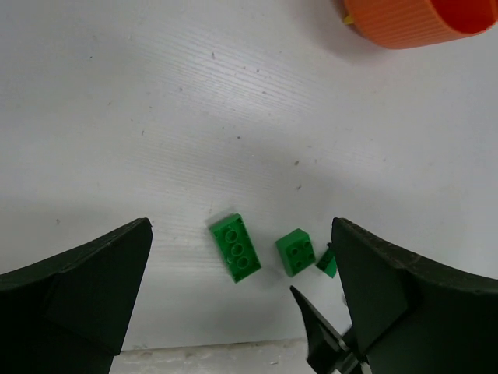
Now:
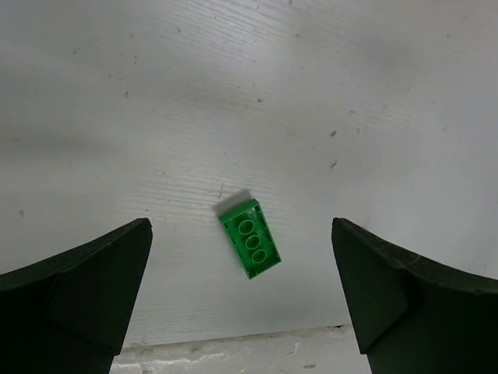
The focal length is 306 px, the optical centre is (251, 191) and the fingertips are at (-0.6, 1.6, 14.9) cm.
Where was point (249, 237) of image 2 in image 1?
[234, 245]
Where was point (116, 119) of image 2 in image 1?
[133, 150]
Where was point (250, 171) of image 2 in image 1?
[234, 191]
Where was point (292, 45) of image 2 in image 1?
[260, 99]
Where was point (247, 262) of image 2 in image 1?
[233, 268]
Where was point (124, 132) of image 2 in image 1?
[138, 160]
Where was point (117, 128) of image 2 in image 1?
[133, 157]
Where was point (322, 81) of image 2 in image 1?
[284, 124]
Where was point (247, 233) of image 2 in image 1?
[232, 241]
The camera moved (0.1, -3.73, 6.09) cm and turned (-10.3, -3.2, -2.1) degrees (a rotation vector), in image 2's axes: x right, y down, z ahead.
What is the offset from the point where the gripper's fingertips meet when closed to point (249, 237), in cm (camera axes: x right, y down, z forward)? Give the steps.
Match in image 1: (234, 245)
Lens distortion: small
Without the rotation = (234, 245) rotated by (10.3, 3.2, 2.1) degrees = (250, 189)
Shift in y = 189 - 237 = -48 px
Pixels from centre = 189 - 191 = -2 px
Depth = (focal length × move down - pixels from centre × move ahead) / shift = (306 × (-3.73) - (-2) × 6.09) / (-48) = (-1141.38 - (-12.18)) / (-48) = -1129.2 / (-48) = 23.5 cm
Right of the camera = (x - centre x) × depth / focal length = (249 - 251) × 23.5 / 306 = -0.2 cm
Down from the camera = (y - centre y) × depth / focal length = (237 - 191) × 23.5 / 306 = 3.5 cm
Offset = (right, down, depth) - fingertips = (-0.2, 3.5, 23.5) - (-0.6, 1.6, 14.9) = (0.4, 1.9, 8.6) cm
Between the fingers? no
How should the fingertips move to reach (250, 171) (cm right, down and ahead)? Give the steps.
Match in image 1: (234, 191)
Lens distortion: small
Without the rotation = (234, 191) rotated by (10.3, 3.2, 2.1) degrees = (252, 135)
Shift in y = 135 - 171 = -36 px
Pixels from centre = 135 - 191 = -56 px
Depth = (focal length × move down - pixels from centre × move ahead) / shift = (306 × (-3.73) - (-56) × 6.09) / (-36) = (-1141.38 - (-341.04)) / (-36) = -800.34 / (-36) = 22.2 cm
Right of the camera = (x - centre x) × depth / focal length = (250 - 251) × 22.2 / 306 = -0.1 cm
Down from the camera = (y - centre y) × depth / focal length = (171 - 191) × 22.2 / 306 = -1.5 cm
Offset = (right, down, depth) - fingertips = (-0.1, -1.5, 22.2) - (-0.6, 1.6, 14.9) = (0.5, -3.1, 7.3) cm
Between the fingers? no
